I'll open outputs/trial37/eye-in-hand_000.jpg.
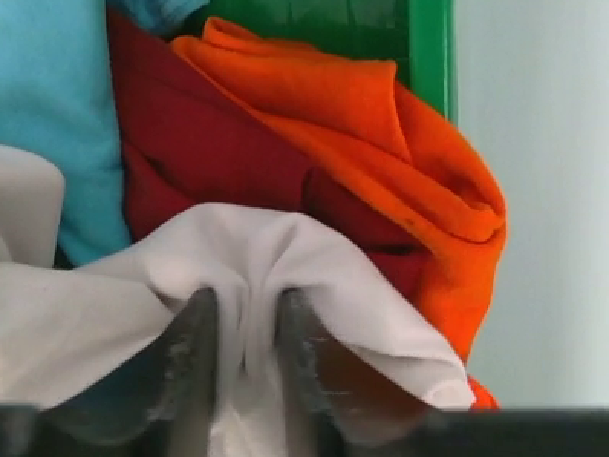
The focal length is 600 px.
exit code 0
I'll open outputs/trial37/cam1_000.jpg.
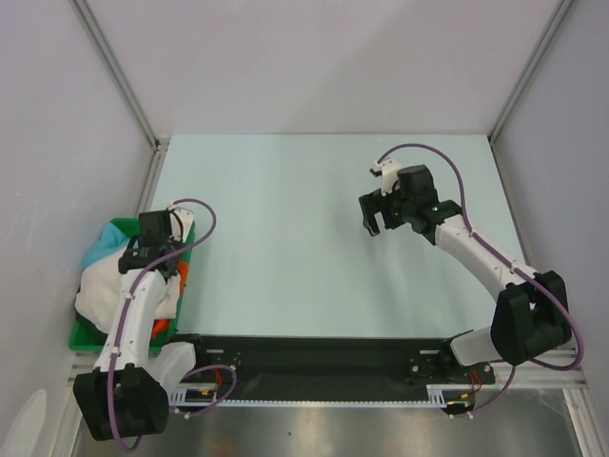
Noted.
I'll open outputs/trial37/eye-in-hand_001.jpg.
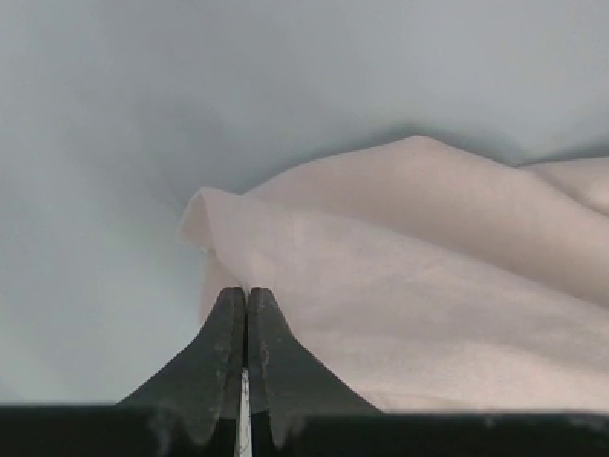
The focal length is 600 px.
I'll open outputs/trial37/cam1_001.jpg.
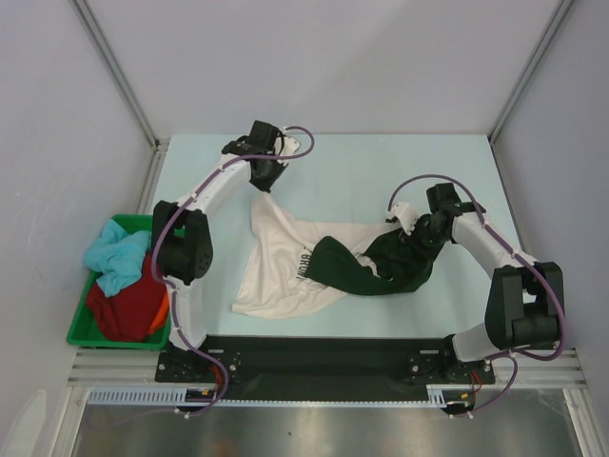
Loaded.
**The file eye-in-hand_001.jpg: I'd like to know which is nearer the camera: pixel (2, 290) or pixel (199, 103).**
pixel (199, 103)

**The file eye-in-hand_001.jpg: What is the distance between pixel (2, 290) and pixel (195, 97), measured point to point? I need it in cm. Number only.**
14.7

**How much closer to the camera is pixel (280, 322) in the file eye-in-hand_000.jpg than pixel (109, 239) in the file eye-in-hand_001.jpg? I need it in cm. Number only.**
14.3

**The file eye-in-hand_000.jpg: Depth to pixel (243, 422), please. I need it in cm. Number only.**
13.6

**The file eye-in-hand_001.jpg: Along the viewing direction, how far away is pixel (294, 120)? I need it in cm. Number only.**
23.6

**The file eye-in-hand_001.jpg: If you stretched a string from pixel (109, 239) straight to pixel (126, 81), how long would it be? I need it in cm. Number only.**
7.4

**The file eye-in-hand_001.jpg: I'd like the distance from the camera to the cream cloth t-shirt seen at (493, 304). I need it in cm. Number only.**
23.7

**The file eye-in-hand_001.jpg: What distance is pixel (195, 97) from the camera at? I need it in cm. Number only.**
23.9

